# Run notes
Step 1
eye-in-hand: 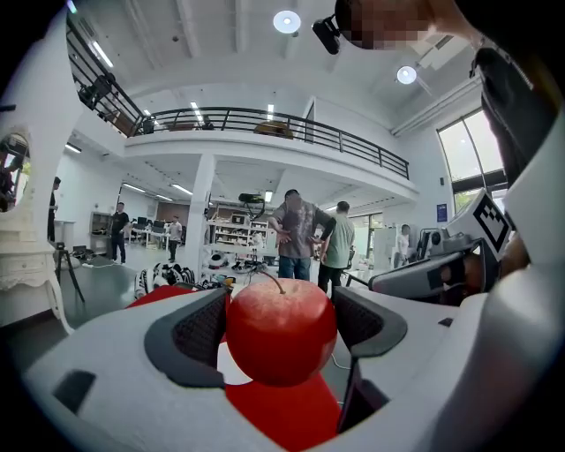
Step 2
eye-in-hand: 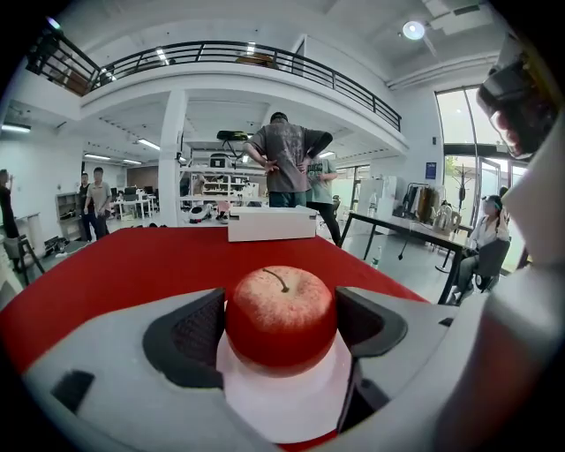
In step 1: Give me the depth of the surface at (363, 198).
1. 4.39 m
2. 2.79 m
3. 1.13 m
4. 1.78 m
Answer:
1.
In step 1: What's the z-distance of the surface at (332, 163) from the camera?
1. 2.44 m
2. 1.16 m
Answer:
1.
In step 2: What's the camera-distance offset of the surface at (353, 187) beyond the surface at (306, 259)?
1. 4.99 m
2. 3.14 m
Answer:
1.
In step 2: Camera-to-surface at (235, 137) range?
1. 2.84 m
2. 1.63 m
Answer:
2.
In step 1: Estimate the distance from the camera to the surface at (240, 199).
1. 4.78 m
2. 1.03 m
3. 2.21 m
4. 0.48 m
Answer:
3.
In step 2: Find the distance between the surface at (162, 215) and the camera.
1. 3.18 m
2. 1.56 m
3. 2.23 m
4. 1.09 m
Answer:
2.
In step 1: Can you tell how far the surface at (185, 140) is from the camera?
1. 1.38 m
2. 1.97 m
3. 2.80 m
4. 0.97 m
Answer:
2.
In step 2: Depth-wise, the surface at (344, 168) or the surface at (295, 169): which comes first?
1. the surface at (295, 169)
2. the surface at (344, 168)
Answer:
1.
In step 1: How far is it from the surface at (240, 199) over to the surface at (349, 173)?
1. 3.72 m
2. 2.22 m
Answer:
2.
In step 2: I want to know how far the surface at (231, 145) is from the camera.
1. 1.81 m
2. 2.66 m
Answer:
1.
